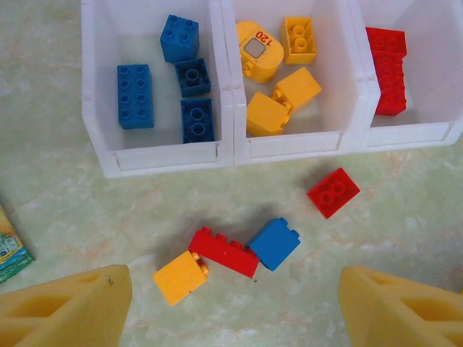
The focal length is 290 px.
Query: If the photo were read like a map with north at the top, which of the blue brick @ (134, 77) or the yellow brick @ (184, 274) would be further north?
Result: The blue brick
Query: Would the blue brick @ (134, 77) be cut away before the middle if you cropped the photo bit by bit from its left side?
Result: Yes
Query: Which way, left or right, should you tell someone standing behind the camera and facing the same way to turn so the blue brick @ (134, 77) is straight ahead?
Result: Left
